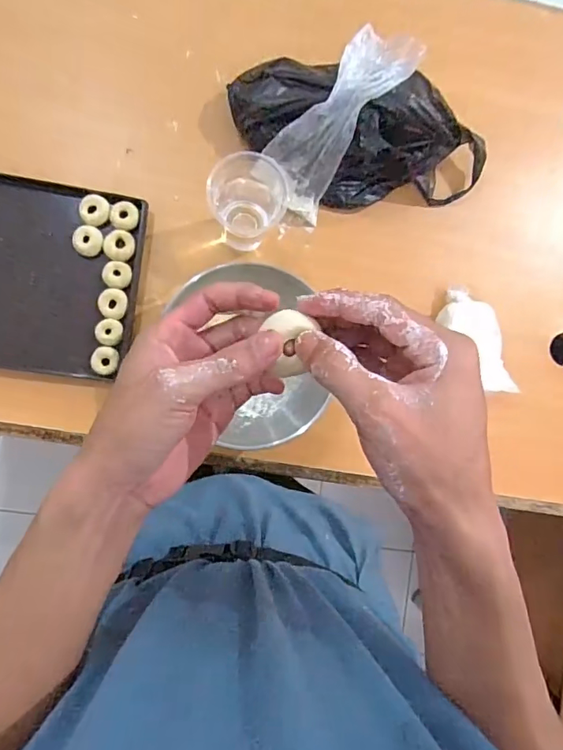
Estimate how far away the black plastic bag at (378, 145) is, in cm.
62.6
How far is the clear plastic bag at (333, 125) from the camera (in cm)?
59.9
